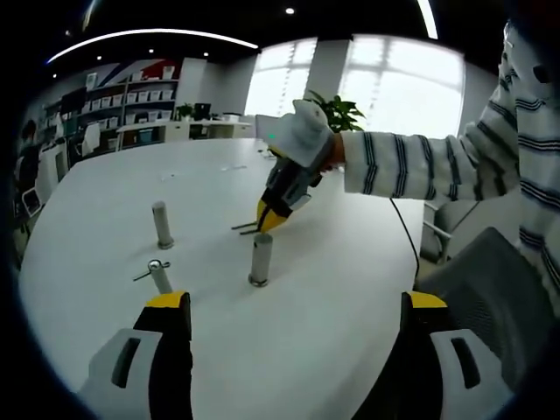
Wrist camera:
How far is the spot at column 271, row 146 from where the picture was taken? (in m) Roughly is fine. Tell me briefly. Close to 0.21 meters.
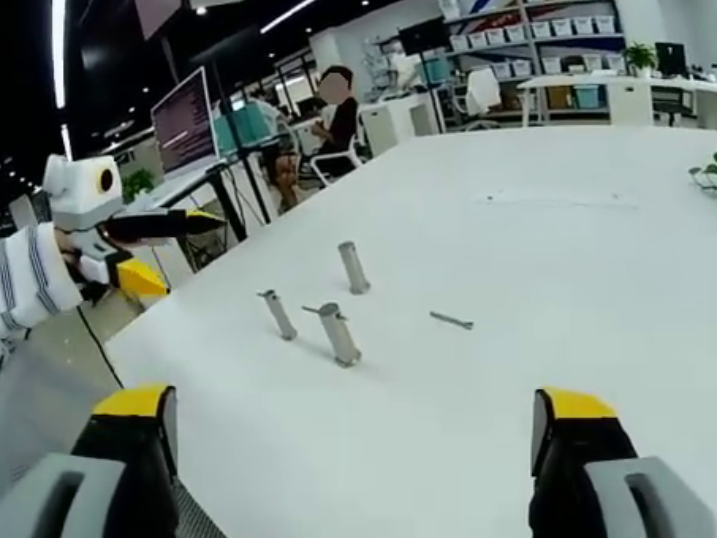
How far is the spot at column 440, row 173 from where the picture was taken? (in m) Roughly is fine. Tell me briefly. Close to 0.73 meters.
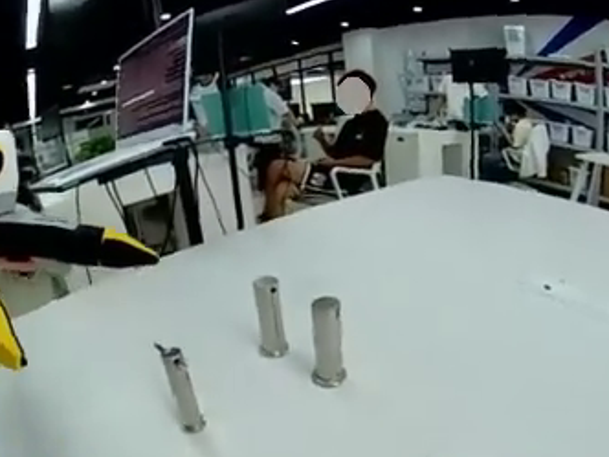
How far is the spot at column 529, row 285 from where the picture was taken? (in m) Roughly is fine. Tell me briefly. Close to 0.39 meters.
